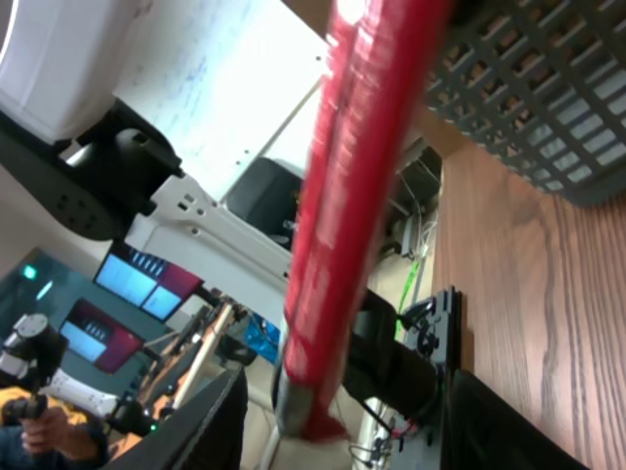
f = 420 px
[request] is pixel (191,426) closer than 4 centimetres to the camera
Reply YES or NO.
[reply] NO
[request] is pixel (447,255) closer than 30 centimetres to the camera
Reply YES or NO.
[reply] NO
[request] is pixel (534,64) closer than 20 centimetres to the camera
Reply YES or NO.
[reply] NO
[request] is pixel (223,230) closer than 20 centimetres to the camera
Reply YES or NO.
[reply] NO
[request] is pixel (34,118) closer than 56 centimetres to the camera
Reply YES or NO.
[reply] YES
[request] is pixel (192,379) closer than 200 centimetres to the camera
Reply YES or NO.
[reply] YES
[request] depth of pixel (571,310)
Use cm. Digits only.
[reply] 38.4
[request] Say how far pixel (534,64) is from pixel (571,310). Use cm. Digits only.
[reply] 22.9
